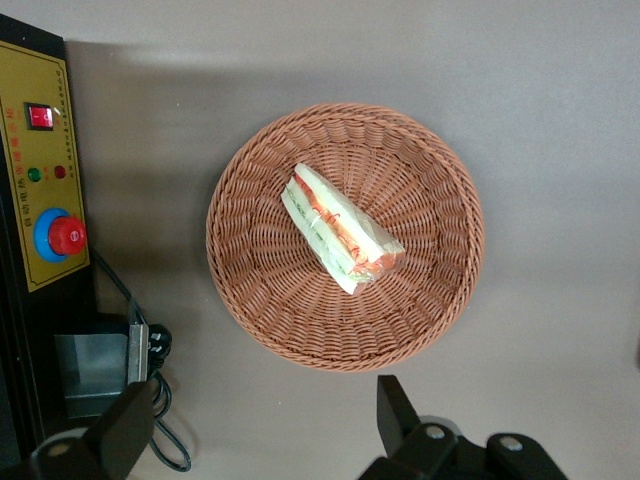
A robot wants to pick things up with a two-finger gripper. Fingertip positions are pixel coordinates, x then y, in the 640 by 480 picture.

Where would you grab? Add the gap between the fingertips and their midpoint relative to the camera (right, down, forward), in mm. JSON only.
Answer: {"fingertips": [[158, 396], [179, 394]], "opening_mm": 30, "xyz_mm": [-211, 206, 529]}

